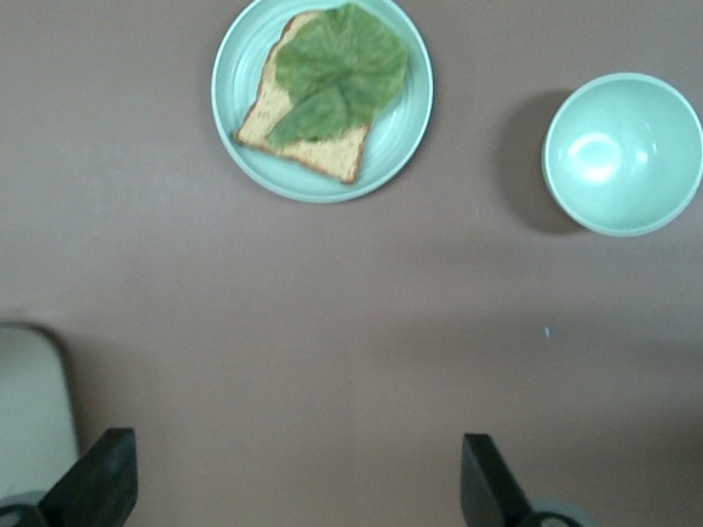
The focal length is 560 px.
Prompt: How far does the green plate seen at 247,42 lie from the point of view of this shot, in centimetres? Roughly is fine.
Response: 51 centimetres

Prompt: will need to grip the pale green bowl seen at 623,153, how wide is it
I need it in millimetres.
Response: 132 millimetres

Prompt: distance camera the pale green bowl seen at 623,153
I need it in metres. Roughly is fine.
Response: 0.50 metres

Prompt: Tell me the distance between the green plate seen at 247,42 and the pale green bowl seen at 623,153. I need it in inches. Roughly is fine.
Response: 14 inches

